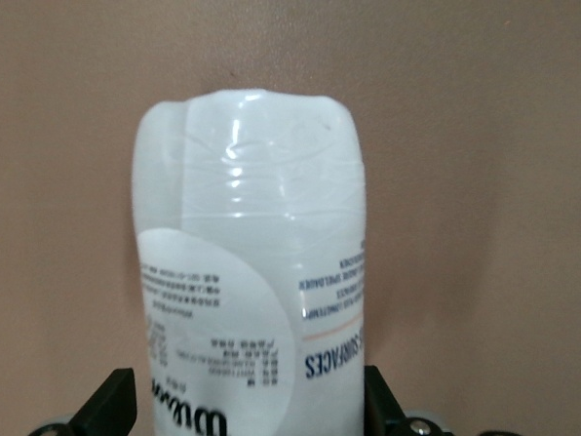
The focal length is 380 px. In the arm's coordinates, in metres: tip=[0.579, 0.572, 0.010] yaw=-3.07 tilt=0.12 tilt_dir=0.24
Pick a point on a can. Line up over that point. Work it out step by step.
Can: pixel (249, 272)
Where the gripper would land: (250, 360)
Offset right in the image ≈ 0.013 m
Offset up in the image ≈ 0.058 m
Image right, in the arm's axes = (cos(yaw), sin(yaw)) = (cos(-3.07), sin(-3.07)) = (-0.997, -0.072)
Image up, in the arm's axes = (-sin(yaw), cos(yaw)) = (0.072, -0.997)
Move = offset right * image right + offset up * image up = 0.013 * (-0.997, -0.072) + 0.058 * (0.072, -0.997) = (-0.009, -0.059) m
Target = tip + move = (0.579, 0.572) + (-0.009, -0.059) = (0.570, 0.513) m
Distance to move = sqrt((-0.009)^2 + (-0.059)^2) = 0.060 m
Lined up before the move (within 0.02 m)? 0.060 >= 0.02, so no
